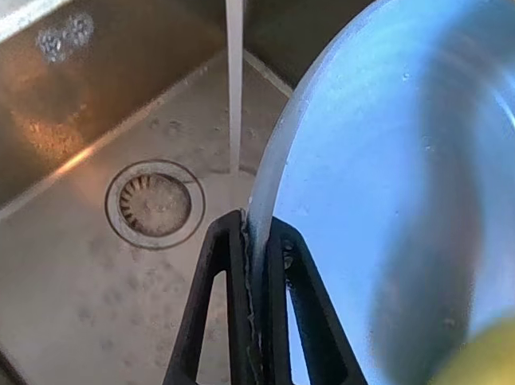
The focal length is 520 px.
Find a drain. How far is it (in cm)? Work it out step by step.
Pixel: (154, 192)
Endpoints: (106, 205), (204, 205)
Size in pixels = 204 - 106 = 98 px
True size ~ 11.6 cm
Distance = focal length * true size / size in pixels = 520 * 11.6 / 98 = 61.6 cm
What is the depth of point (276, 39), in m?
0.635
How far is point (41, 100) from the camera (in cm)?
51.9
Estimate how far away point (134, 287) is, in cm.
57.9
